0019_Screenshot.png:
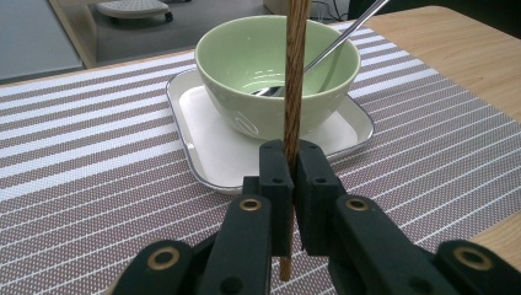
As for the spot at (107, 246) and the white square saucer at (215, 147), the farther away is the white square saucer at (215, 147).
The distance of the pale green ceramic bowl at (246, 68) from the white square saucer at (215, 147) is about 81 mm.
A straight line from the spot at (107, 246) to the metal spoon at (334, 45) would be 218 mm long.
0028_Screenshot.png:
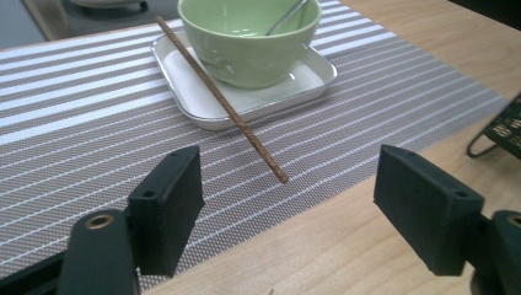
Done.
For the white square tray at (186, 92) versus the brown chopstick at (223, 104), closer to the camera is the brown chopstick.
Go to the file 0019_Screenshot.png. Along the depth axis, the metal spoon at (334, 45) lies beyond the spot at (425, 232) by 38 mm.
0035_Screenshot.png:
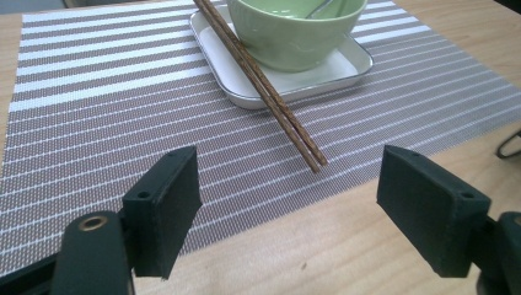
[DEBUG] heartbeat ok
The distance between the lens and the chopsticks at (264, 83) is 212 mm.
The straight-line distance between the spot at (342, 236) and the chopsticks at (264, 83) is 126 mm.
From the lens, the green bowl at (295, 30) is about 197 mm away.
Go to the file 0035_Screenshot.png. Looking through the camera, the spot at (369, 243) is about 166 mm away.
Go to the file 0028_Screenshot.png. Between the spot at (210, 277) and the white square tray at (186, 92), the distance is 163 mm.
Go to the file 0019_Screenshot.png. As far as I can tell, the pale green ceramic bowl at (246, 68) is 244 mm from the camera.
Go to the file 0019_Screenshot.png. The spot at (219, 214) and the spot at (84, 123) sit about 157 mm from each other.
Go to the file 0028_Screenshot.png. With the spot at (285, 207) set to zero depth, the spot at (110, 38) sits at 132 mm.
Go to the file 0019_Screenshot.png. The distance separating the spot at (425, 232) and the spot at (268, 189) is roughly 154 mm.
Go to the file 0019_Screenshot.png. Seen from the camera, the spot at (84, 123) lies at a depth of 237 mm.
